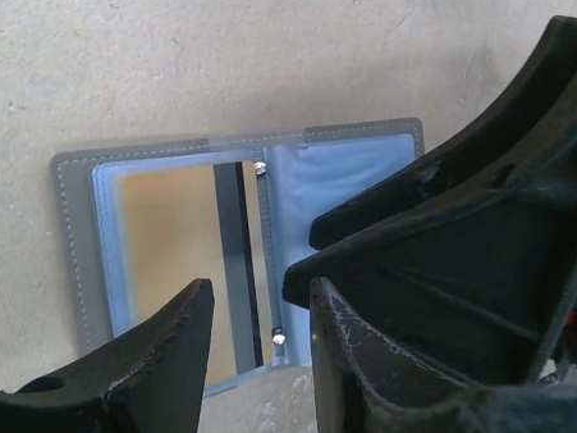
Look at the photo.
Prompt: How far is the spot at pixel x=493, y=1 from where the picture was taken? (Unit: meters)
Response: 0.269

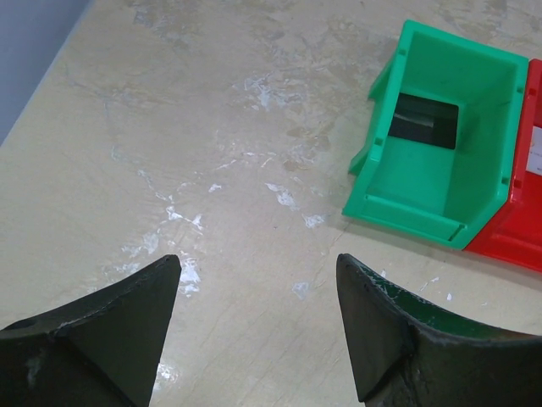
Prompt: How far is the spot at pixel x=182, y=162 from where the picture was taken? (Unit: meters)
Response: 0.341

